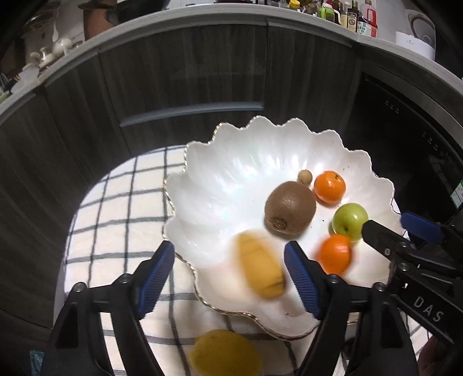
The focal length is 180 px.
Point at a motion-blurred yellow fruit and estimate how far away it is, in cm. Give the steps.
Pixel: (261, 265)
Edges: (242, 274), (277, 255)
Apparent size = √((277 - 242)² + (274 - 255)²) = 40 px
Actual size ≈ 3.7 cm
Depth = focal length · actual size / apparent size = 180 · 3.7 / 40 = 16.6 cm
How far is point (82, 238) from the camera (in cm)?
20.2
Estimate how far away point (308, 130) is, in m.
0.25
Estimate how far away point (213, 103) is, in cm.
60.0
